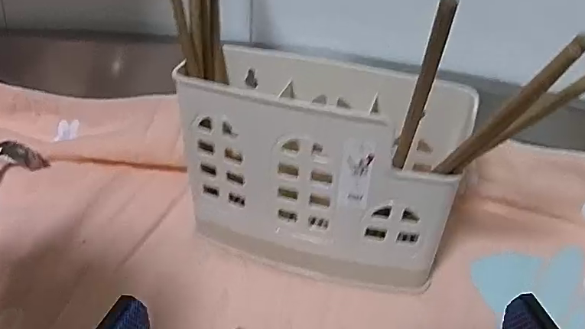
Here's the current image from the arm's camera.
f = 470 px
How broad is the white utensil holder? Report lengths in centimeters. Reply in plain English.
The white utensil holder is roughly 18.7 cm across.

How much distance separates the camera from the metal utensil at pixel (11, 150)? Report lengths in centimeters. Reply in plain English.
The metal utensil at pixel (11, 150) sits 38.7 cm from the camera.

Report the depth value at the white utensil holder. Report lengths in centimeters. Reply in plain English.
In camera coordinates, the white utensil holder has a depth of 29.3 cm.

